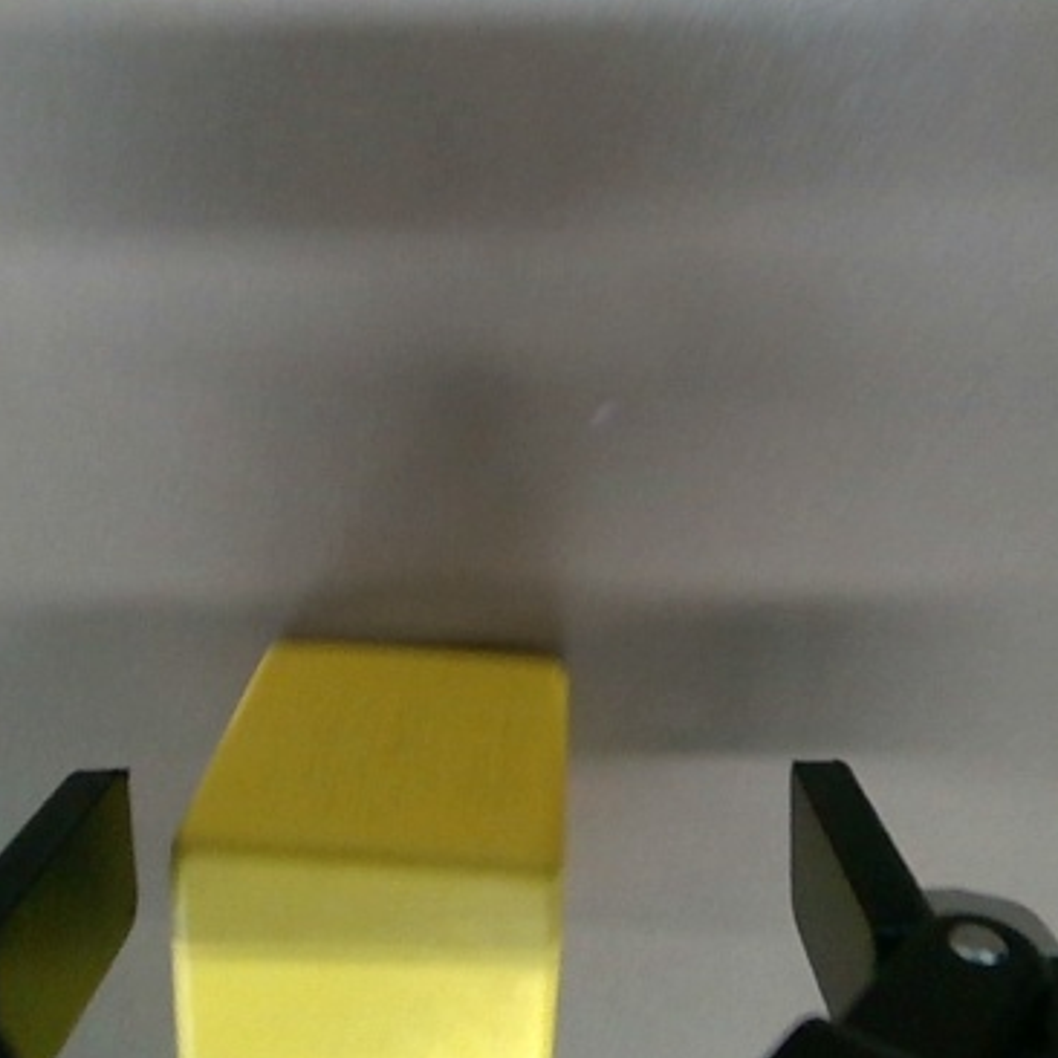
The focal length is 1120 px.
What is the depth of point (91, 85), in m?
0.165
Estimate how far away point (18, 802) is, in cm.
19.8
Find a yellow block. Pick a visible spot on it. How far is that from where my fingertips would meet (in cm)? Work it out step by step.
Where the fingertips would meet: pixel (462, 784), depth ≈ 16.4 cm
Yellow block: pixel (371, 833), depth ≈ 14.4 cm
Forward = object depth − fingertip depth = 14.4 − 16.4 = -2.0 cm
Right of the fingertips ≈ -1.0 cm
Down from the fingertips ≈ -0.1 cm
Total distance = √(forward² + right² + down²) = √((-2.0)² + (-1.0)² + (-0.1)²) = 2.2 cm
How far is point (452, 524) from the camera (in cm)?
18.2
